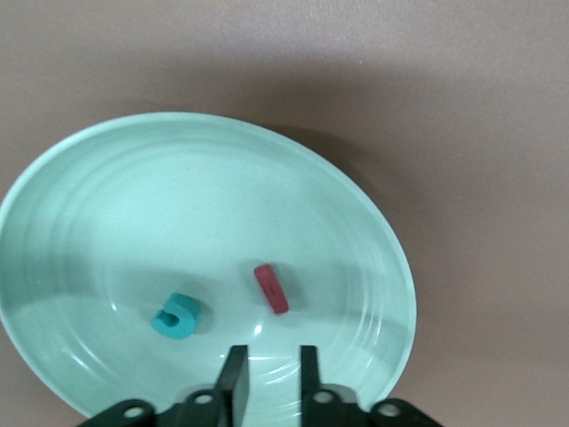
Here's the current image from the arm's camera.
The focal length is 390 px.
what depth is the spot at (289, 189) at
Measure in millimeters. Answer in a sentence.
In this image, the depth of the spot at (289, 189) is roughly 168 millimeters.

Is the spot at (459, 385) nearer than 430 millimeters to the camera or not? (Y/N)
Y

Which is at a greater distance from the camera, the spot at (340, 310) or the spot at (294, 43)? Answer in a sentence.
As for the spot at (340, 310) and the spot at (294, 43), the farther away is the spot at (340, 310).

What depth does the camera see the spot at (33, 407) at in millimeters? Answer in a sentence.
The camera sees the spot at (33, 407) at a depth of 253 millimeters.

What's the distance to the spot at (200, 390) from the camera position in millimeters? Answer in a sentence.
The camera sees the spot at (200, 390) at a depth of 120 millimeters.

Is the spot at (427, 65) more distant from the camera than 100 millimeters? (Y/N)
Y

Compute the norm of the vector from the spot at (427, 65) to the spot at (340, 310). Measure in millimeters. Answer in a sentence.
As the crow flies, the spot at (427, 65) to the spot at (340, 310) is 120 millimeters.

